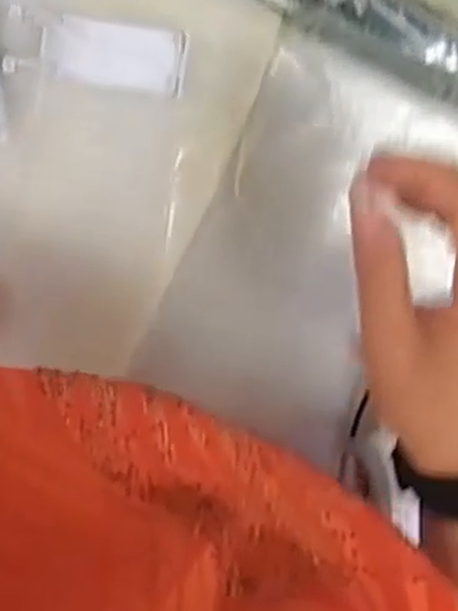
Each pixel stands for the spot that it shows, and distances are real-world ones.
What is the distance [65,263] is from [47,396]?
0.714 ft

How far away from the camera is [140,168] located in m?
0.484

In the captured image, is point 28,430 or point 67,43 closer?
point 28,430

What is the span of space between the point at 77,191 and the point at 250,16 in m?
0.149

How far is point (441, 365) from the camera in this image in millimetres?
332

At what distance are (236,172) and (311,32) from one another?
0.315ft

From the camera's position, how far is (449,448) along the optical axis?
13.47 inches

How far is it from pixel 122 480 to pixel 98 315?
225 mm

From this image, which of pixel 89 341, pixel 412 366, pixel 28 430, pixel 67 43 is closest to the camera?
pixel 28 430

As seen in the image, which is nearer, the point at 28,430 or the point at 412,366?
the point at 28,430

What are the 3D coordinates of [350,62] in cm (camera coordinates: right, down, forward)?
(7.4, -14.8, 48.7)

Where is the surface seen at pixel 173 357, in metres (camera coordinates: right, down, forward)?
(-0.036, 0.032, 0.512)

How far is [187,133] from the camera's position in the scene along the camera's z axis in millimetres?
483

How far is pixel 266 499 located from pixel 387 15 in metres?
0.310

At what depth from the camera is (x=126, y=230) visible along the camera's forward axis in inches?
19.37

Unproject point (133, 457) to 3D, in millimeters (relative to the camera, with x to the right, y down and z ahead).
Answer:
(-35, 54, 296)

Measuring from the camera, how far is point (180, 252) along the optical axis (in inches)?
19.76

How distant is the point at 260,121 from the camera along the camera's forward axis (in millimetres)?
490

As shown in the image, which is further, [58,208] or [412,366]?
[58,208]

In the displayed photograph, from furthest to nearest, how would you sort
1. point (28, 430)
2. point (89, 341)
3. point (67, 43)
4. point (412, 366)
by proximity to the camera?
point (89, 341) → point (67, 43) → point (412, 366) → point (28, 430)

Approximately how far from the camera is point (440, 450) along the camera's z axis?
0.344 m

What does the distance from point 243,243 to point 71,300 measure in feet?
0.372

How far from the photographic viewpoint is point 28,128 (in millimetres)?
463
